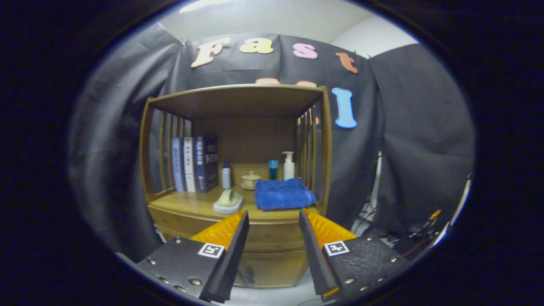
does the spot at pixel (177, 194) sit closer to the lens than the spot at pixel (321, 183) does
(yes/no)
no

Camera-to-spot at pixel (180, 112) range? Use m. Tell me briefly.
Approximately 0.453 meters.

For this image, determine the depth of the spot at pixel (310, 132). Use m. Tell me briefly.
Roughly 0.470 meters from the viewpoint.

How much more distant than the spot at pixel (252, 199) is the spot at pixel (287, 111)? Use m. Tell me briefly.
The spot at pixel (287, 111) is 0.079 meters farther back.

